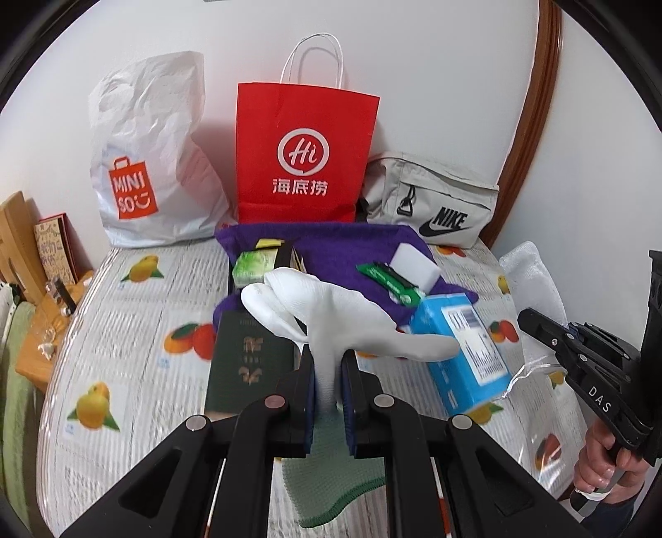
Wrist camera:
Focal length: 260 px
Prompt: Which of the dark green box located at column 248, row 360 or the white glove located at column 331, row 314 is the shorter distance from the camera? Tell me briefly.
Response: The white glove is the nearer one.

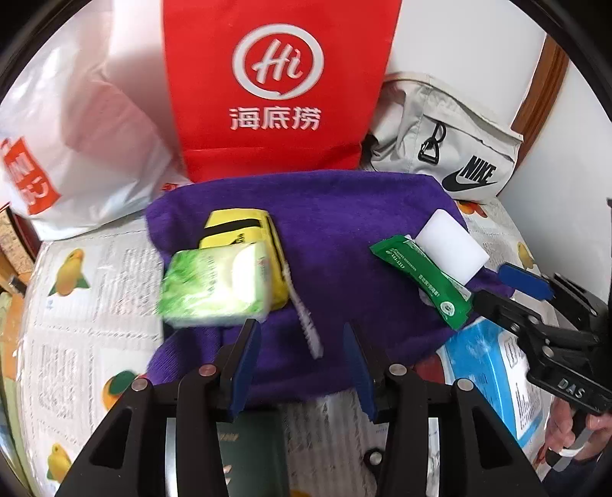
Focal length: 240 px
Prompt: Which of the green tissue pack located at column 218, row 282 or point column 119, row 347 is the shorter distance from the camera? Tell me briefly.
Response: The green tissue pack located at column 218, row 282 is the nearer one.

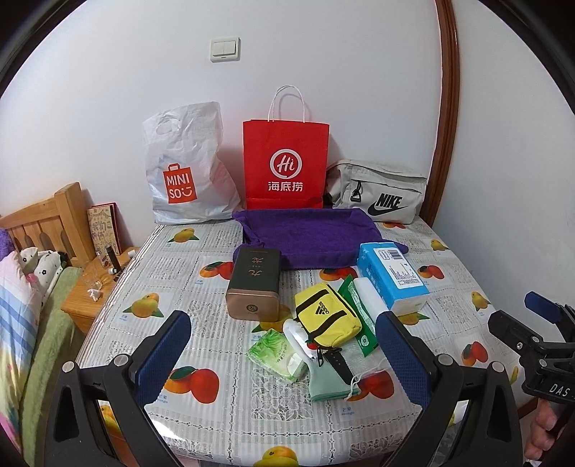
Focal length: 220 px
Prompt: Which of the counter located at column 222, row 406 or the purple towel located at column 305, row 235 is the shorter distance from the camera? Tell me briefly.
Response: The counter is the nearer one.

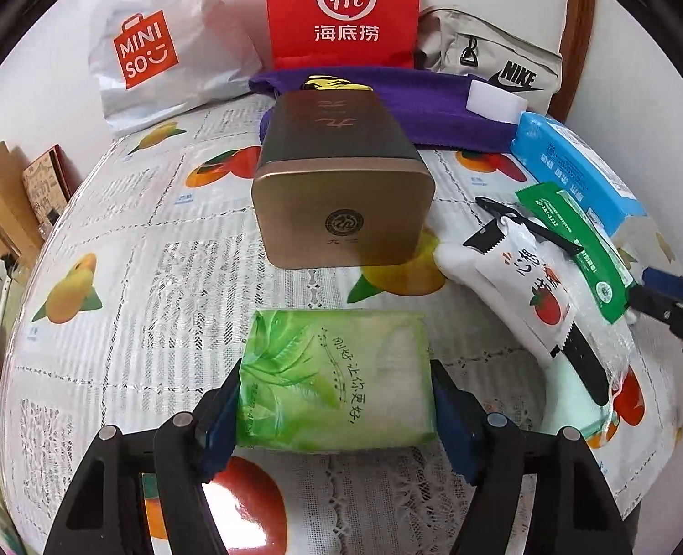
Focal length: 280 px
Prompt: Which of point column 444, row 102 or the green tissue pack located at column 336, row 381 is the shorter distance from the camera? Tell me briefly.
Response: The green tissue pack located at column 336, row 381 is the nearer one.

